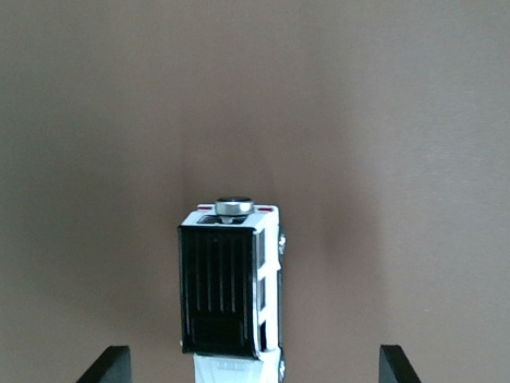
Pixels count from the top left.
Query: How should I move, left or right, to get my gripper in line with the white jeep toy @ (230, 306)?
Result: left
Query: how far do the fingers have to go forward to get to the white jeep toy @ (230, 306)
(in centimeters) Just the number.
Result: 5.6
